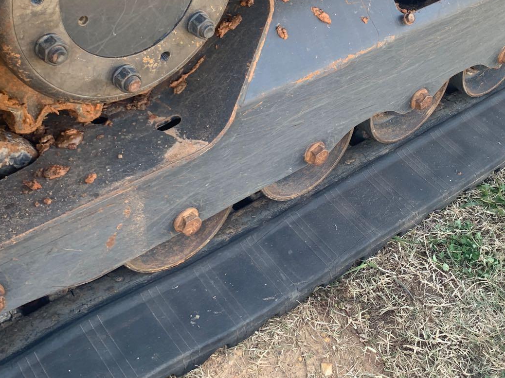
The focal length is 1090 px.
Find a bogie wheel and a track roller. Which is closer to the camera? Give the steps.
Bogie wheel: pixel (487, 74), depth ≈ 201.7 cm
Track roller: pixel (179, 241), depth ≈ 162.0 cm
Compare the depths: 162.0 < 201.7
Closer: track roller
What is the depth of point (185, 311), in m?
1.576
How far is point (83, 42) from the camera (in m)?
1.265
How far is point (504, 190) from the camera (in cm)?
190.2
